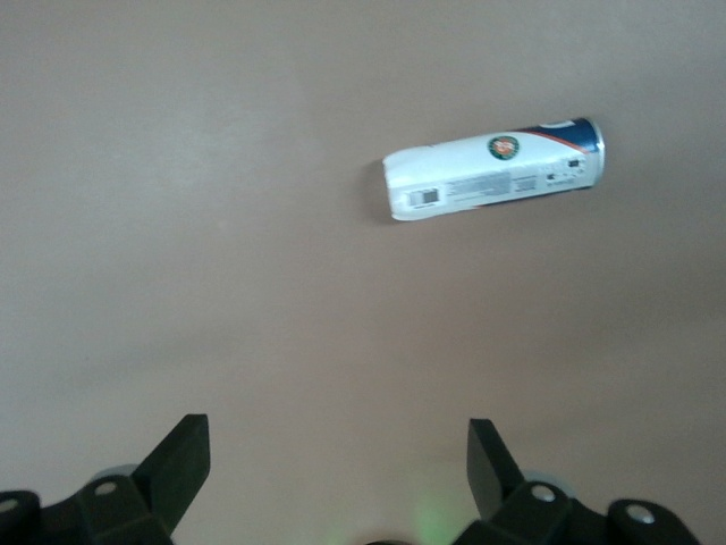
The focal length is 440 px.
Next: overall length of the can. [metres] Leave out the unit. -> 0.213
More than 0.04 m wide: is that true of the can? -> Yes.
